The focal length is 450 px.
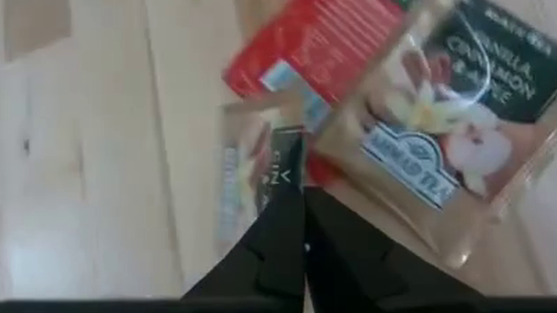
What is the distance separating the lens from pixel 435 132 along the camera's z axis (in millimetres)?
157

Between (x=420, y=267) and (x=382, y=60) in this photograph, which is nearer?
(x=420, y=267)

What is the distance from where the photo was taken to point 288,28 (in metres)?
0.178

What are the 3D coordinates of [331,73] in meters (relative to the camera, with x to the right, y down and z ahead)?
(0.020, -0.032, 0.170)

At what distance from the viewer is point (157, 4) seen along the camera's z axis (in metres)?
0.203

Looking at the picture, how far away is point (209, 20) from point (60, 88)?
84 mm

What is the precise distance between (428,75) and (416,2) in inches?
1.15

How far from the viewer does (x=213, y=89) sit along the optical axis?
0.187 meters

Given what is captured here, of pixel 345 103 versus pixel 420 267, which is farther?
pixel 345 103

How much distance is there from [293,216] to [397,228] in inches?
3.14

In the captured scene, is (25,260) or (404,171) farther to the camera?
(25,260)

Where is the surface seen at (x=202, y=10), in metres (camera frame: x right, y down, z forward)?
(-0.034, -0.065, 0.195)

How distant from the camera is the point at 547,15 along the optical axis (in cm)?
15.2

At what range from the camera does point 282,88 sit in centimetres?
17.4

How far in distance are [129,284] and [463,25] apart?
162mm

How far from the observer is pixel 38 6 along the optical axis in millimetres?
227

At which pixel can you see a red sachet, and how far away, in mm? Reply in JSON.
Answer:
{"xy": [320, 22], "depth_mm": 174}

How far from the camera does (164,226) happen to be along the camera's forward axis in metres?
0.185
